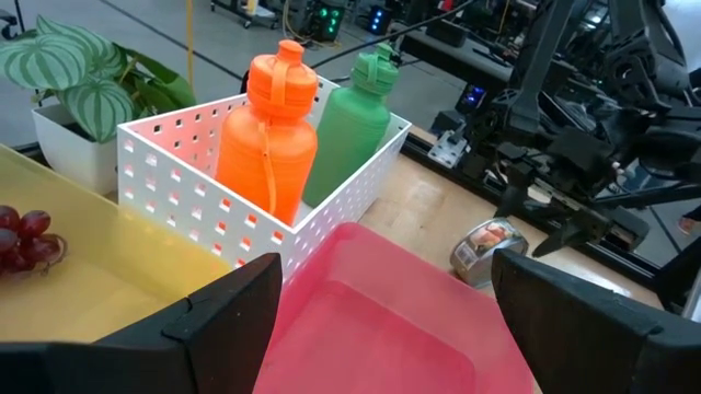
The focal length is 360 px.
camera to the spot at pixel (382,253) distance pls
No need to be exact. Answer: about 32 centimetres
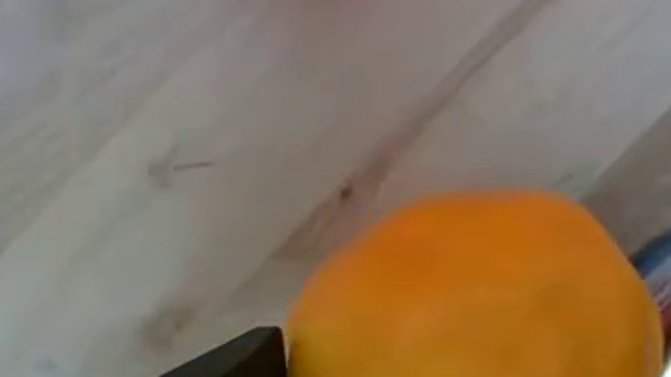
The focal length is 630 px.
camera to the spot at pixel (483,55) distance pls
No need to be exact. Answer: about 14 centimetres
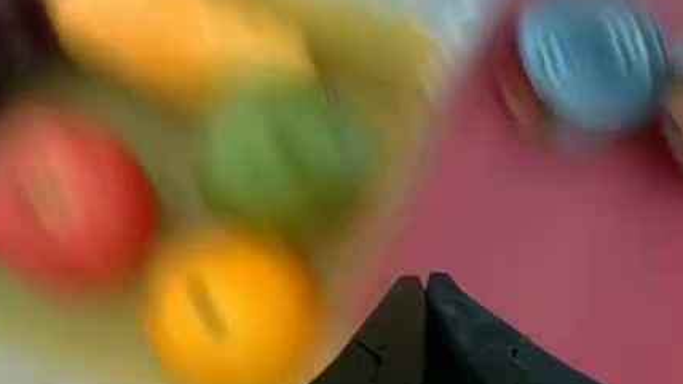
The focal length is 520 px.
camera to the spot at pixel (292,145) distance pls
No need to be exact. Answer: about 22 centimetres
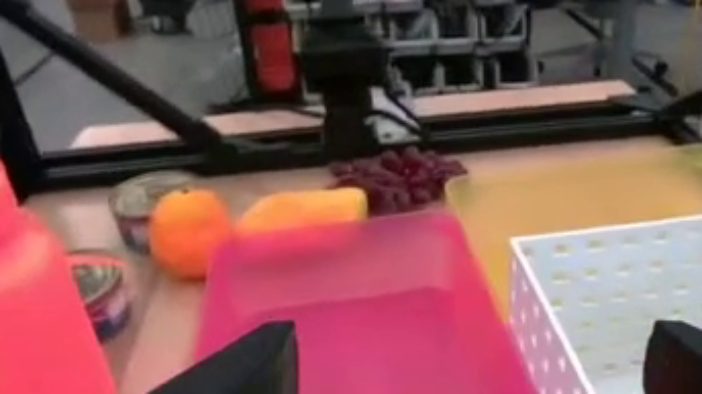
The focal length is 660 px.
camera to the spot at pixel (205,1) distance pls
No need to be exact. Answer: about 279 centimetres
